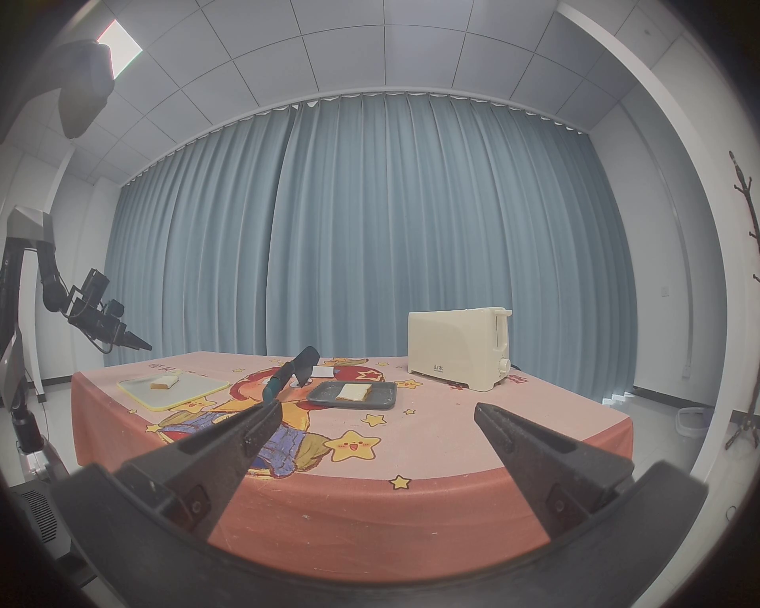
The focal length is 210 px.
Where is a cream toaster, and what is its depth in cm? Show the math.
Pixel: (463, 347)
Endpoints: (459, 382), (460, 309)
Size in pixels = √((460 - 459)² + (382 - 309)²) = 73 px
Physical size ≈ 14.8 cm
Distance = focal length · physical size / size in pixels = 210 · 14.8 / 73 = 42.6 cm
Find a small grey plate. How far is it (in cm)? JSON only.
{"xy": [381, 398], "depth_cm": 34.4}
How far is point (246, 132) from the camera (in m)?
1.35
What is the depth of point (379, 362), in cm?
65.7
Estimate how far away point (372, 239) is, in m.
1.26
